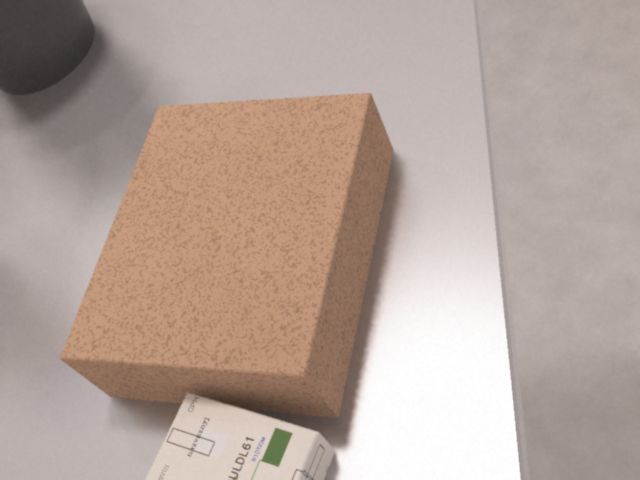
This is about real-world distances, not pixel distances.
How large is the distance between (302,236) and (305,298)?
37mm

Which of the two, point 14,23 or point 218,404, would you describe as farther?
point 14,23

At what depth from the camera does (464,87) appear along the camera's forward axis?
1.682ft

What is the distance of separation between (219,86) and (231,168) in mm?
141

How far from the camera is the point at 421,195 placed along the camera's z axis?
0.479 metres

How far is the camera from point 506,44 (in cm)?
168.9

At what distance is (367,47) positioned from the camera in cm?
56.0

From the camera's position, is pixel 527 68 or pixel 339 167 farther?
pixel 527 68

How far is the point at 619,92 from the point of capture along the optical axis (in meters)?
1.535

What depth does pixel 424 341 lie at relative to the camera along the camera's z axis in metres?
0.428

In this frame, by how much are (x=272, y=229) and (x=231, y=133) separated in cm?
7.8

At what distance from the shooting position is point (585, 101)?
1.548 meters

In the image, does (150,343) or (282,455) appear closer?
(282,455)

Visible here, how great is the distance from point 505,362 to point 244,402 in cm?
13.3

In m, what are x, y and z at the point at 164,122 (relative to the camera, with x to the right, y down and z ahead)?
(-0.094, -0.071, 0.503)

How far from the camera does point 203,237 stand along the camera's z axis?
44.3 centimetres

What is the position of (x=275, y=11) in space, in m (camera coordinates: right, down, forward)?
(-0.033, -0.167, 0.612)
